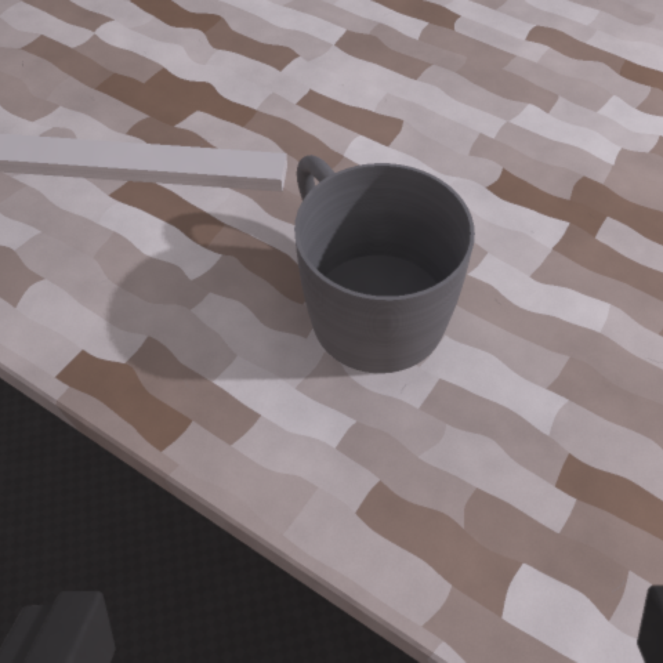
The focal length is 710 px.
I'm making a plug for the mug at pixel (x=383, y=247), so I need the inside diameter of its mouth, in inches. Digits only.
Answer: 3
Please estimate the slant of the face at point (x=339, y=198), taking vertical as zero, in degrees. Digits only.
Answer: 1
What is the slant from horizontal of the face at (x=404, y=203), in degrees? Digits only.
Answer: 88
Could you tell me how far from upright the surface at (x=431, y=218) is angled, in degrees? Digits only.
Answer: 3
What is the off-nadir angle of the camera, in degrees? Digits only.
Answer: 33
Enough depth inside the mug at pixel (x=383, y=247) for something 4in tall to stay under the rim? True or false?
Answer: False
